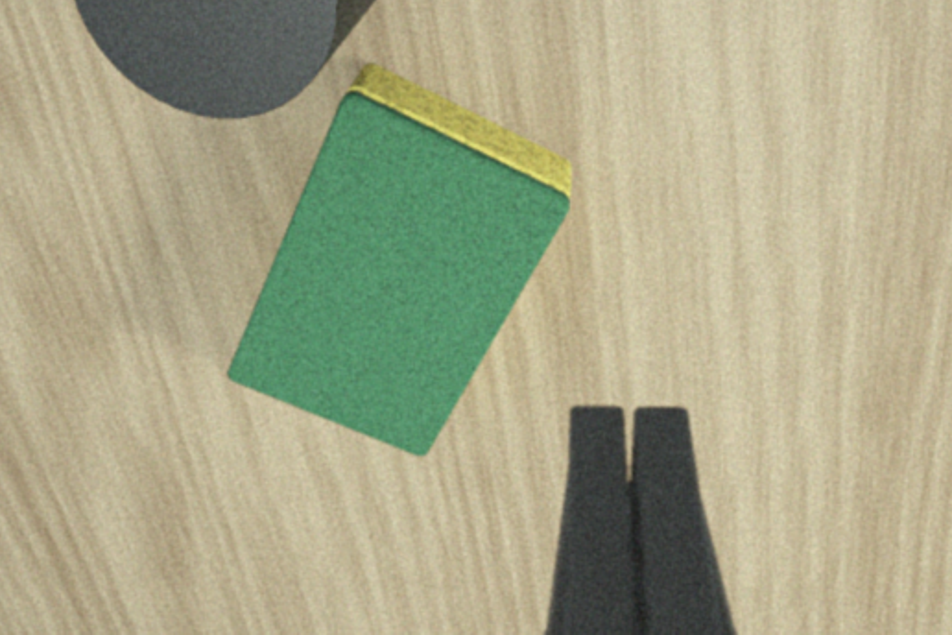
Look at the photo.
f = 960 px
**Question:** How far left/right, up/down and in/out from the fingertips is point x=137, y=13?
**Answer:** 9.8 cm to the left, then 1.3 cm up, then 12.5 cm forward

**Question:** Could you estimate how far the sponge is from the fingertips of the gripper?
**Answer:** 19.3 cm

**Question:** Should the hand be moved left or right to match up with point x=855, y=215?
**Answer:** right

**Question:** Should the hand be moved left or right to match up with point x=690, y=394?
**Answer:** right

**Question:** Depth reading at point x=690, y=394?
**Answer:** 34.5 cm

